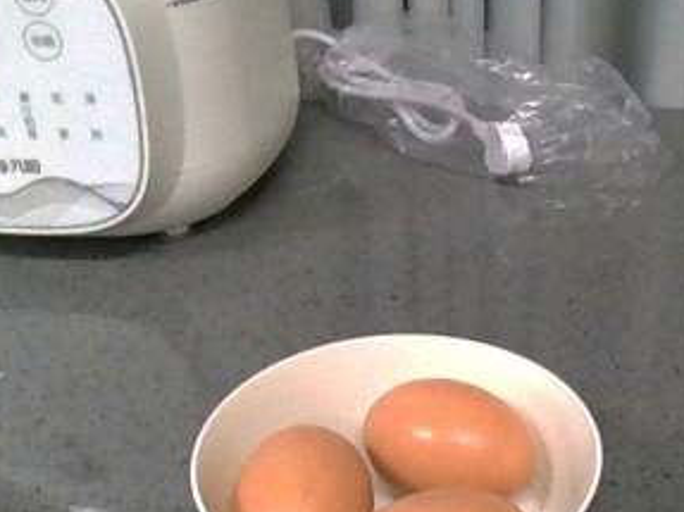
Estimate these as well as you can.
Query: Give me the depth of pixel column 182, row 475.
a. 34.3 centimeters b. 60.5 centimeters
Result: a.
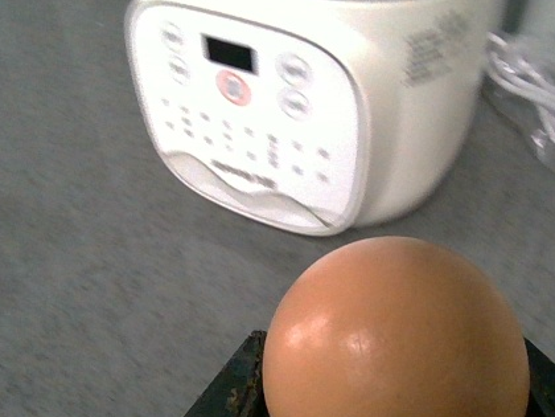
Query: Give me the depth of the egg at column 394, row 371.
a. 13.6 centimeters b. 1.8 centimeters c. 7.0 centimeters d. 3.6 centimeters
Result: c.
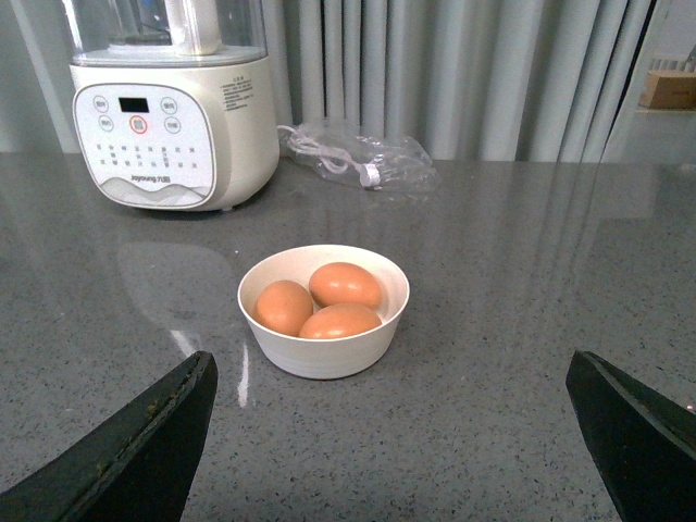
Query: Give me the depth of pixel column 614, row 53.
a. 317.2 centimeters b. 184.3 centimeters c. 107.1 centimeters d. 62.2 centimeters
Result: d.
